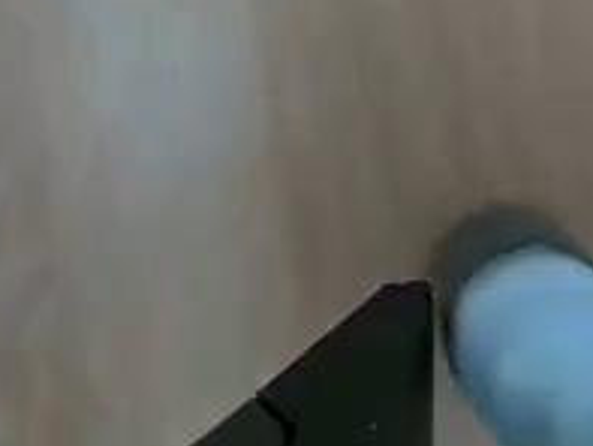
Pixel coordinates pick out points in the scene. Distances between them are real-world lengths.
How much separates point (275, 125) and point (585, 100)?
3.9 centimetres

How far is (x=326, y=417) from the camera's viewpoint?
73mm

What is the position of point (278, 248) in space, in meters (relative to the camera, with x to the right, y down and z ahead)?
(-0.002, 0.003, 0.123)

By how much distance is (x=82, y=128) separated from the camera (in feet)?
0.400

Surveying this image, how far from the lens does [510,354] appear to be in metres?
0.099

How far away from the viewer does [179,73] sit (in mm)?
120

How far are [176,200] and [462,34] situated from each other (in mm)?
40

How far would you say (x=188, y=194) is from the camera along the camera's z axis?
0.123 metres

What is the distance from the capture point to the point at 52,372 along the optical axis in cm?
12.8

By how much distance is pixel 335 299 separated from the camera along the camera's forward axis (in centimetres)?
12.4

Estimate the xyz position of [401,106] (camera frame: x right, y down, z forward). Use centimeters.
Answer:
(1.3, -1.4, 11.9)

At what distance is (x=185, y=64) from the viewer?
120 mm

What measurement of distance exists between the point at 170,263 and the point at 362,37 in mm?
36

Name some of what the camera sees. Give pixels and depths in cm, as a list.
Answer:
- small bottle (546,351): 9.7 cm

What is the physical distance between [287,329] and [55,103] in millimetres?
39
